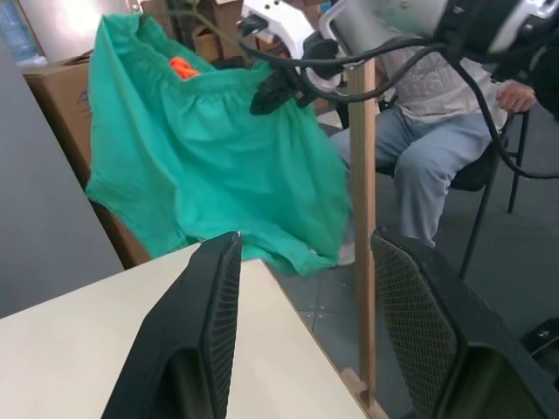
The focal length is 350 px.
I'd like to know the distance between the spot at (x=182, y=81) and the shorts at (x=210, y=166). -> 106 mm
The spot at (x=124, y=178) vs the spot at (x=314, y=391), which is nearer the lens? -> the spot at (x=314, y=391)
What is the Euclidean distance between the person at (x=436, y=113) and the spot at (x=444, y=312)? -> 1043 mm
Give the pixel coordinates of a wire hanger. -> This image doesn't seem to have a wire hanger in it.
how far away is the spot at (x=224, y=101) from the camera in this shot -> 413 mm
